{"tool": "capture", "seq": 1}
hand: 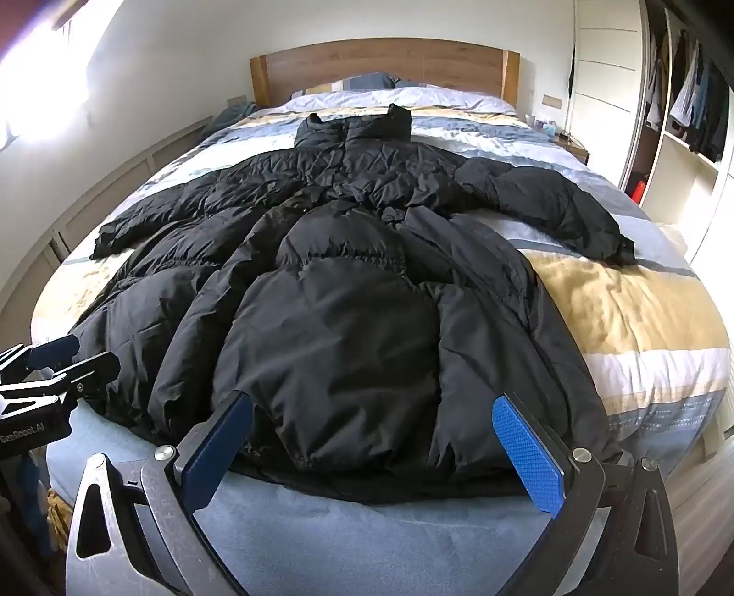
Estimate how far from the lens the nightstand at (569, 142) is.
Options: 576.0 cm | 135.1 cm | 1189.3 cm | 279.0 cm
135.1 cm
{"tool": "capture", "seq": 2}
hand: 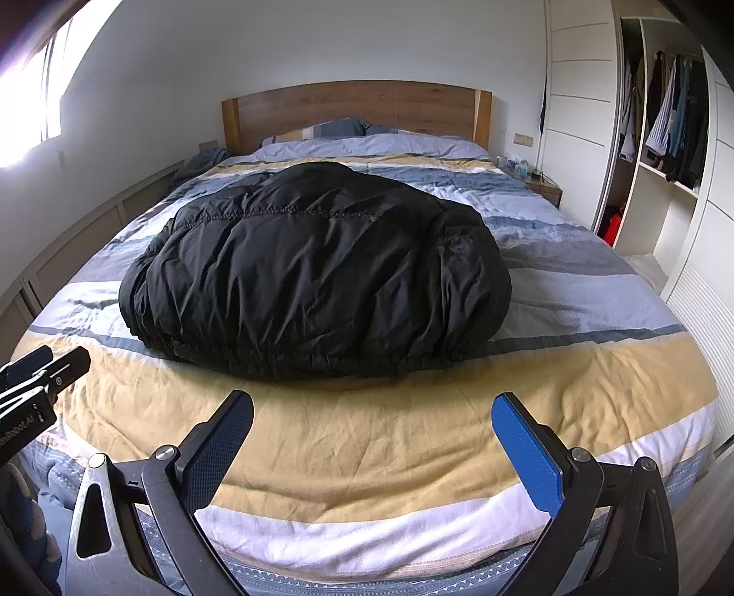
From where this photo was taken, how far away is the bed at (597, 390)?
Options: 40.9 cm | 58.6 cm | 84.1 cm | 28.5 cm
28.5 cm
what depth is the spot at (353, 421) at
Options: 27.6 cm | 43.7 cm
27.6 cm
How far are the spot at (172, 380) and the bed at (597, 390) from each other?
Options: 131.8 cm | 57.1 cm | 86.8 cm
57.1 cm
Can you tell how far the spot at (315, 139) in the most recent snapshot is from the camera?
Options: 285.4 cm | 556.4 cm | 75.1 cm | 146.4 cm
146.4 cm
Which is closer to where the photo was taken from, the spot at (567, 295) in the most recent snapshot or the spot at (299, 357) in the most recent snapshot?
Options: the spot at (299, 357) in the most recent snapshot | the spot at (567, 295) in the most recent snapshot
the spot at (299, 357) in the most recent snapshot
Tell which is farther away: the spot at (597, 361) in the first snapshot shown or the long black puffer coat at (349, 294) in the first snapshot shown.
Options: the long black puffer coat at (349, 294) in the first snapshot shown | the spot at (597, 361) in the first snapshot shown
the spot at (597, 361) in the first snapshot shown
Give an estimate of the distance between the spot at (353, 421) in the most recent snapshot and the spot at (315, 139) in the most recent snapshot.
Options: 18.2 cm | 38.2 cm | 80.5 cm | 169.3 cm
169.3 cm
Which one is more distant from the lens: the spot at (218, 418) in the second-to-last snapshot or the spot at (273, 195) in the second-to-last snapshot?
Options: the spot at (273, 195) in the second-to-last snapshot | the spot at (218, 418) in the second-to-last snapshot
the spot at (273, 195) in the second-to-last snapshot
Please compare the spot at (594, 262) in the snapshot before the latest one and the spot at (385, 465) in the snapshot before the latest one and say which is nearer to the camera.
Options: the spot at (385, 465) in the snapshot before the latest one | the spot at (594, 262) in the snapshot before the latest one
the spot at (385, 465) in the snapshot before the latest one
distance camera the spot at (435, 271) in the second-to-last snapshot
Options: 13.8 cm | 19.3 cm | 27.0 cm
27.0 cm
